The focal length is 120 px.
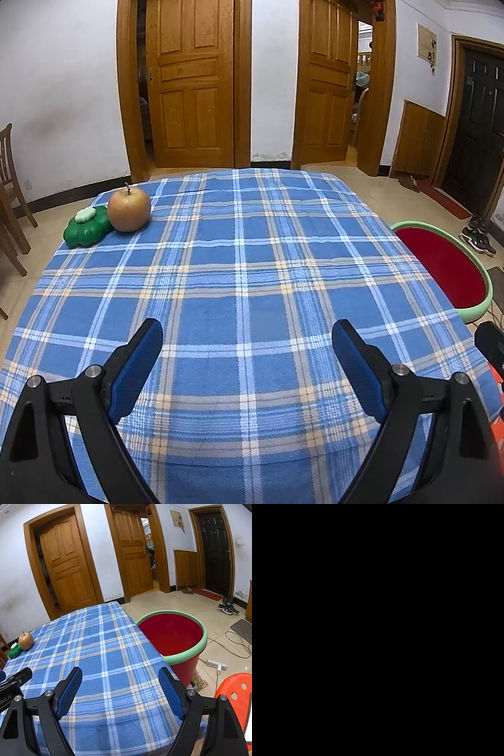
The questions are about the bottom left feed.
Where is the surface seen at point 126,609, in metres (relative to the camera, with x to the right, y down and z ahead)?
(0.008, -0.324, 1.864)

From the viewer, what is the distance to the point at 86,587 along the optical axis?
6.374 feet

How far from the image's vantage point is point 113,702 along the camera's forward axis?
16.6 centimetres

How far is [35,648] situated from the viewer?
0.347 meters

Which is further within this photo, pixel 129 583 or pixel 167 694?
pixel 129 583

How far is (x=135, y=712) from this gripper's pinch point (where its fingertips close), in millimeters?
82

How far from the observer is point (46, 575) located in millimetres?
1854

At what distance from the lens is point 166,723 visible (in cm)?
12.2

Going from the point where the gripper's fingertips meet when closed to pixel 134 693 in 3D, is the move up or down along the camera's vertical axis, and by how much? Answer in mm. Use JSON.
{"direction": "down", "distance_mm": 59}

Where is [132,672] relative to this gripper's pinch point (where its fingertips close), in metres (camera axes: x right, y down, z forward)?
(0.015, 0.035, 0.086)

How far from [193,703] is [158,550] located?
246.6cm

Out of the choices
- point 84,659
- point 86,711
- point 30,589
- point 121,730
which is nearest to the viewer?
point 121,730

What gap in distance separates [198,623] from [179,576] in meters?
2.292

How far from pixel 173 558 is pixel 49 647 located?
2.471 metres

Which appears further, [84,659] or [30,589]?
[30,589]

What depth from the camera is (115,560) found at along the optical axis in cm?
167.5

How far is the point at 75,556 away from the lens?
1624 millimetres

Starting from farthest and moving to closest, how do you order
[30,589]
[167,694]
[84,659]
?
[30,589]
[84,659]
[167,694]

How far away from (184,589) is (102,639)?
247.1 cm

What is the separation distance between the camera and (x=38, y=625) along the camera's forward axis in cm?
169.7

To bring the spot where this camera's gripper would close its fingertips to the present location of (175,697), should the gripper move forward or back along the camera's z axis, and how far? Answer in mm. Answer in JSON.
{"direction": "back", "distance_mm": 57}

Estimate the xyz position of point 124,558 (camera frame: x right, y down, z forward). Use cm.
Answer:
(-1.1, -131.7, 191.4)

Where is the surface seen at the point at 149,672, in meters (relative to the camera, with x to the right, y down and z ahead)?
(0.044, 0.076, 0.206)

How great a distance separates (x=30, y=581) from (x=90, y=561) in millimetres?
1021

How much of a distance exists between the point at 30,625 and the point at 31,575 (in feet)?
2.853

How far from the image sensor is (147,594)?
2.338 m

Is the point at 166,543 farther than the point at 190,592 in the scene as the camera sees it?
No
